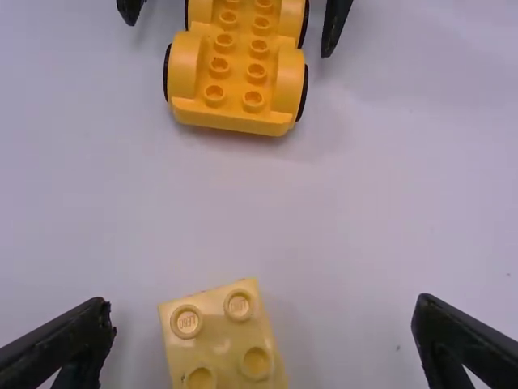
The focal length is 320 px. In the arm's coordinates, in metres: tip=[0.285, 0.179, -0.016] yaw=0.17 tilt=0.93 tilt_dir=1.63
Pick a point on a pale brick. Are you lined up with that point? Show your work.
Pale brick: at (218, 327)
Where the gripper would land if lowered vertically: (260, 316)
Error right in the picture ~ -0.013 m
Error up in the picture ~ -0.003 m
Picture right, in the arm's axes = (cos(yaw), sin(yaw)) = (cos(0.17), sin(0.17)) = (0.986, 0.169)
Picture up, in the arm's axes = (-sin(yaw), cos(yaw)) = (-0.169, 0.986)
Move = error right * picture right + error up * picture up = -0.013 * (0.986, 0.169) + (-0.003) * (-0.169, 0.986) = (-0.012, -0.005) m
Goal = tip + move = (0.285, 0.179) + (-0.012, -0.005) = (0.273, 0.174) m
Distance to move = sqrt((-0.012)**2 + (-0.005)**2) = 0.013 m
Lined up (within 0.02 m)? 0.013 < 0.02, so yes
